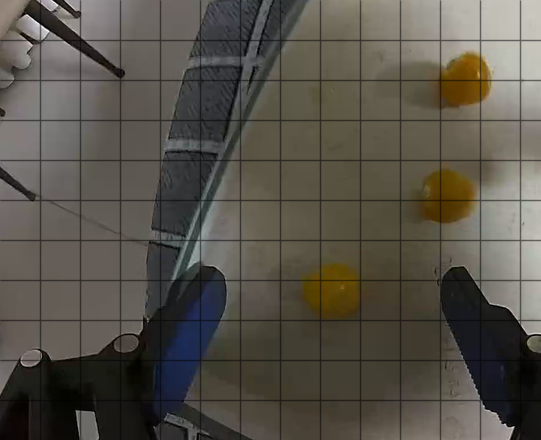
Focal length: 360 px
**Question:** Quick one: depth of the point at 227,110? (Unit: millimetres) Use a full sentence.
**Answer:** The estimated depth of the point at 227,110 from the camera is 157 mm.

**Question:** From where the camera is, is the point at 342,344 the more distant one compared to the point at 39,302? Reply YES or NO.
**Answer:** NO

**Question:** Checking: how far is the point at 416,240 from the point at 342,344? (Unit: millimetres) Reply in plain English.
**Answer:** Straight-line distance, the point at 416,240 to the point at 342,344: 50 mm.

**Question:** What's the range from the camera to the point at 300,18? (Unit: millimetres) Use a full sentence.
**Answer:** Looking through the camera, the point at 300,18 is about 121 mm away.

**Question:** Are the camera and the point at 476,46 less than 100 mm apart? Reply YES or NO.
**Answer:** NO

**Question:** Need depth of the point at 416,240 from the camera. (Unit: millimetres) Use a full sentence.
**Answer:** Measured from the camera, the point at 416,240 is 129 mm away.

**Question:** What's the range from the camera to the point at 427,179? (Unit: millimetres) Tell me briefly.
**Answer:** The point at 427,179 sits 119 mm from the camera.

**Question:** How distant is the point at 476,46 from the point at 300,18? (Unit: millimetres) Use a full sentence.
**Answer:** The vector from the point at 300,18 to the point at 476,46 has a length of 83 mm.

